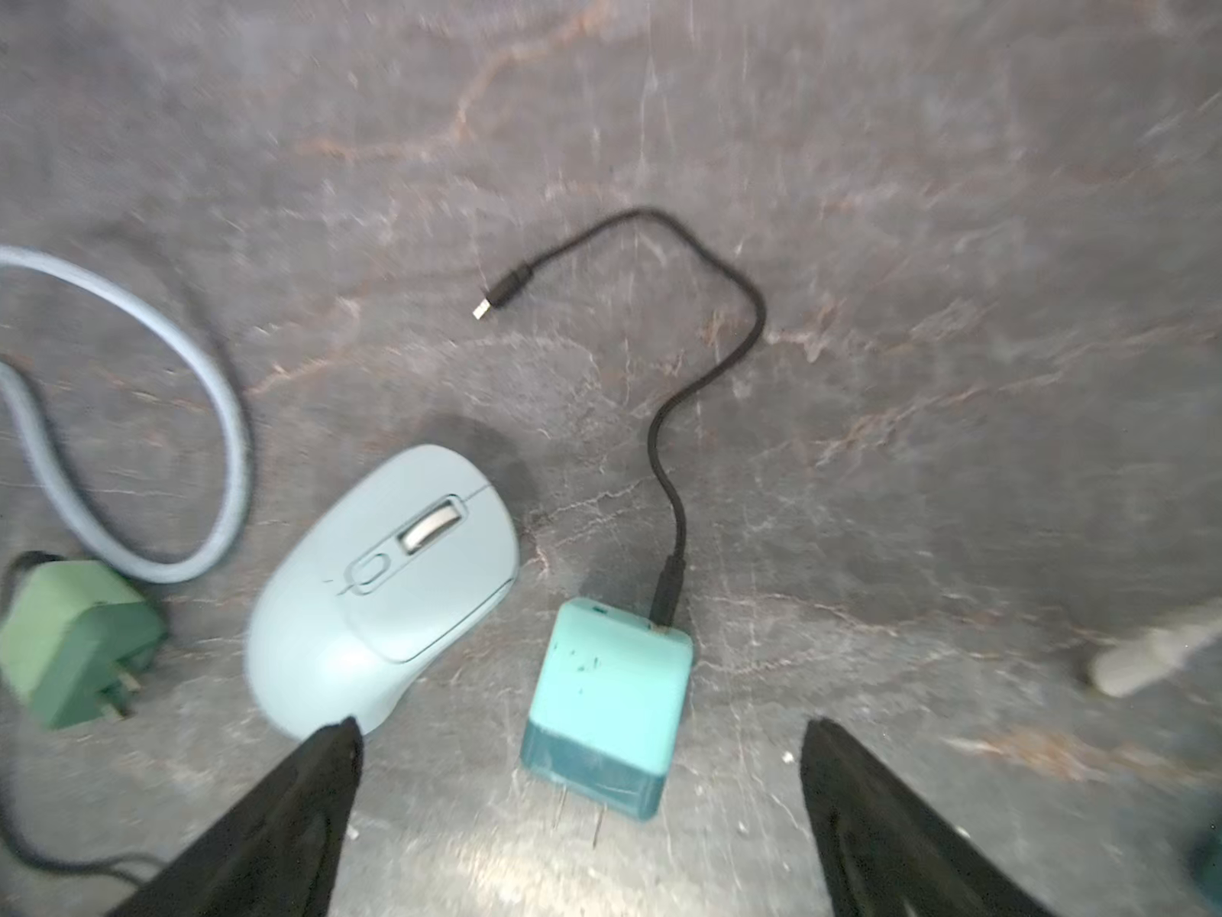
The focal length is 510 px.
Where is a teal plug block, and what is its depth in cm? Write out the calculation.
Pixel: (609, 697)
Endpoints: (536, 685), (679, 724)
Size in the image = sqrt((679 - 536)^2 + (724 - 685)^2) = 148 px
True size ≈ 4.1 cm
Depth = focal length * true size / size in the image = 510 * 4.1 / 148 = 14.1 cm
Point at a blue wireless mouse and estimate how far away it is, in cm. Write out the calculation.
Pixel: (379, 586)
Endpoints: (262, 712), (487, 480)
Size in the image = sqrt((487 - 262)^2 + (712 - 480)^2) = 323 px
True size ≈ 9.9 cm
Depth = focal length * true size / size in the image = 510 * 9.9 / 323 = 15.6 cm
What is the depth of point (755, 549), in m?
0.163
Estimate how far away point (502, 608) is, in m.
0.179
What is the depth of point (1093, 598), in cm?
14.2
